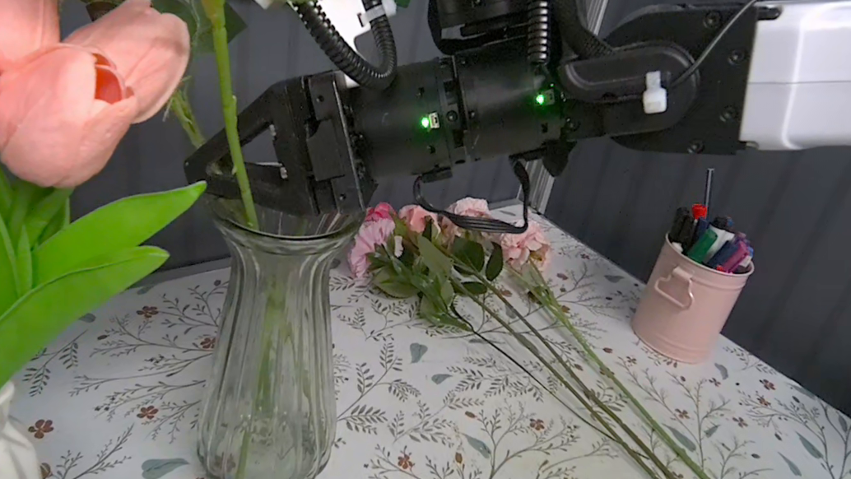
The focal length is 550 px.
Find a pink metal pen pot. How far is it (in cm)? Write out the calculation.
Position in the image: (692, 294)
Endpoints: (665, 354), (705, 267)
Size in pixels = √((705 - 665)² + (354 - 267)²) = 96 px
True size ≈ 10.8 cm
Depth = focal length × true size / size in pixels = 550 × 10.8 / 96 = 61.9 cm
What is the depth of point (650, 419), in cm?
54.5
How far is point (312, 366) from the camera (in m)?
0.370
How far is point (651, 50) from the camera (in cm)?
23.4
